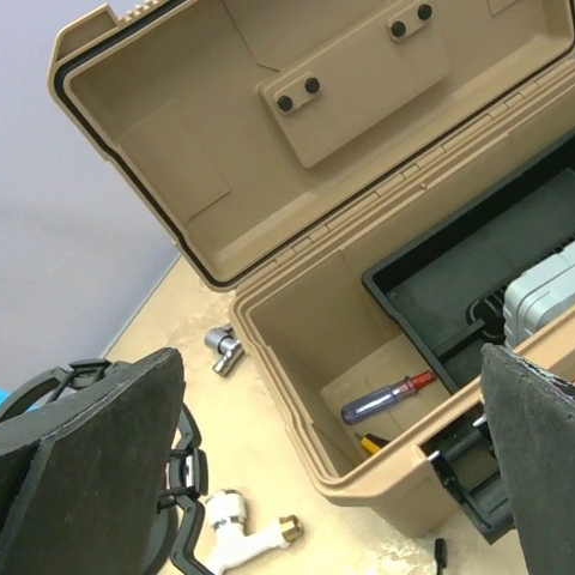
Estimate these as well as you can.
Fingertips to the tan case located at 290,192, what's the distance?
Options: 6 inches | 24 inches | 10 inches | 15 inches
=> 15 inches
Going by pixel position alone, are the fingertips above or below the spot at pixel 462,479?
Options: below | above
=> above
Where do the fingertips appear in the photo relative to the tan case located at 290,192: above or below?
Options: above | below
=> below
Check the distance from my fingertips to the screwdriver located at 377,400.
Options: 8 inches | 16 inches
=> 16 inches
